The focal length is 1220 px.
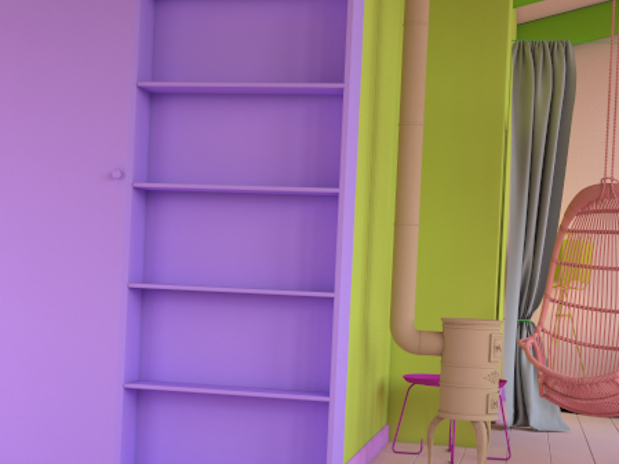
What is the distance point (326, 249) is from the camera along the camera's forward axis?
575cm

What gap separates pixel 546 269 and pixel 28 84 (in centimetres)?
444

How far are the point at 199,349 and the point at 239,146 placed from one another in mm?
988

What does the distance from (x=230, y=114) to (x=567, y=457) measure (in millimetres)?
3043

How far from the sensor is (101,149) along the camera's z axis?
18.7ft

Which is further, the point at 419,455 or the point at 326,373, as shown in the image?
the point at 419,455

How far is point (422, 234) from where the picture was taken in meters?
7.63

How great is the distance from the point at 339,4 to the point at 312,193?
2.97ft

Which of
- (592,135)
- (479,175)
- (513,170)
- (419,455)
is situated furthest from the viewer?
(592,135)

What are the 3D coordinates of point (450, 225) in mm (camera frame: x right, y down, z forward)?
(863, -40, 7607)

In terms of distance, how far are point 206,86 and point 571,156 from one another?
574 centimetres

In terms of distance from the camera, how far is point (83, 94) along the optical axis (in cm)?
572

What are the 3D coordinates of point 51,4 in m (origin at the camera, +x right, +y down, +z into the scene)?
(-1.22, -1.07, 5.77)

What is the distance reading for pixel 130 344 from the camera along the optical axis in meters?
5.74

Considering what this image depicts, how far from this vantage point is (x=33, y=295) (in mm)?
5724

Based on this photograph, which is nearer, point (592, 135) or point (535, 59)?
point (535, 59)

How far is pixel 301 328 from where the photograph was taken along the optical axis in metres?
5.75

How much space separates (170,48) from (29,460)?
2087 millimetres

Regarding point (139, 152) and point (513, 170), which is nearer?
point (139, 152)

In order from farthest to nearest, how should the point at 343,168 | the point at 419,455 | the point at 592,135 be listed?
the point at 592,135, the point at 419,455, the point at 343,168

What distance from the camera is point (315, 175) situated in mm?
5771

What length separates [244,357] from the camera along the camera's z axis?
19.0 ft

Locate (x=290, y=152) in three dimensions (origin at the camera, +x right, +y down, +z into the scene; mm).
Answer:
(-93, -376, 5799)
